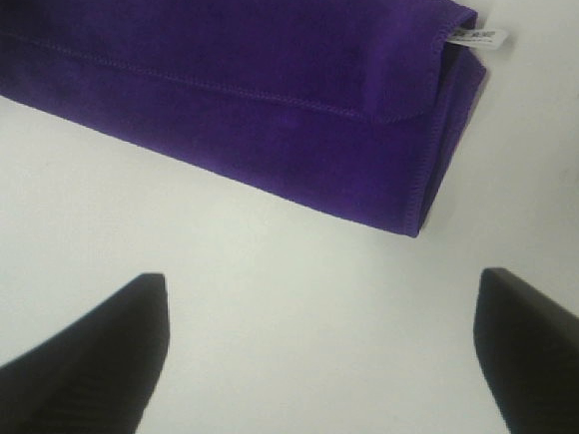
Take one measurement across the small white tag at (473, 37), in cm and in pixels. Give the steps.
Actual size ≈ 2.9 cm
Edges: (449, 36), (503, 39)
Size in the image = sqrt((503 - 449)^2 + (39 - 36)^2) = 54 px
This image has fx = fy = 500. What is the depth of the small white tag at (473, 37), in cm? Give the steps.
Depth = focal length * actual size / size in the image = 500 * 2.9 / 54 = 26.9 cm
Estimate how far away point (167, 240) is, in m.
0.30
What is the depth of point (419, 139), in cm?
26.3
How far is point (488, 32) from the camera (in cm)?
25.9
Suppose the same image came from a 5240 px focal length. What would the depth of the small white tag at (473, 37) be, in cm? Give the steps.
Depth = focal length * actual size / size in the image = 5240 * 2.9 / 54 = 281.4 cm
